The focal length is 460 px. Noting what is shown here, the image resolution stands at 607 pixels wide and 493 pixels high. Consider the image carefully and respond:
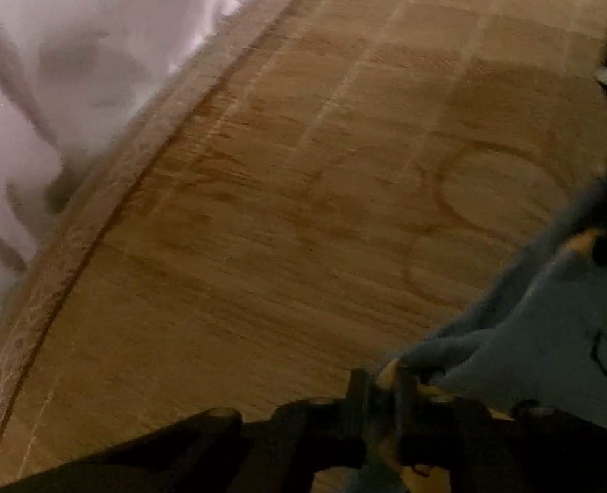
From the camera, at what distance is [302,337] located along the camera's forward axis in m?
0.175

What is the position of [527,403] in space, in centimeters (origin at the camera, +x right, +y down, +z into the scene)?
(7.5, 5.4, 13.5)

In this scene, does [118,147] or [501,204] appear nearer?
[501,204]

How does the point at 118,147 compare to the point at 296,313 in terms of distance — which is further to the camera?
the point at 118,147

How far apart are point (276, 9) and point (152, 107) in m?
0.130

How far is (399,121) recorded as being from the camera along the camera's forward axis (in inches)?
8.52

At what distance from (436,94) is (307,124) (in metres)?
0.070

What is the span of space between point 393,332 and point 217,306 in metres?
0.074

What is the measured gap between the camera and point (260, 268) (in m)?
0.193

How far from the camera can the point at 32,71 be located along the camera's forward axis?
0.776 ft

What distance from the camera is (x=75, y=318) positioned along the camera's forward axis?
0.219 metres

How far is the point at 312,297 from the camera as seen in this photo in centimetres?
18.2

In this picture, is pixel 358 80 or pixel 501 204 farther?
pixel 358 80

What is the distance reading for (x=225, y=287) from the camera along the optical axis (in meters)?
0.194

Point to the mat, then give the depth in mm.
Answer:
[312,149], 223 mm

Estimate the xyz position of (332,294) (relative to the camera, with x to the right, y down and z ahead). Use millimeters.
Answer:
(12, 19, 182)

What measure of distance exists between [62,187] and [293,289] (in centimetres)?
20.7

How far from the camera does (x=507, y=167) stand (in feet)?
0.638
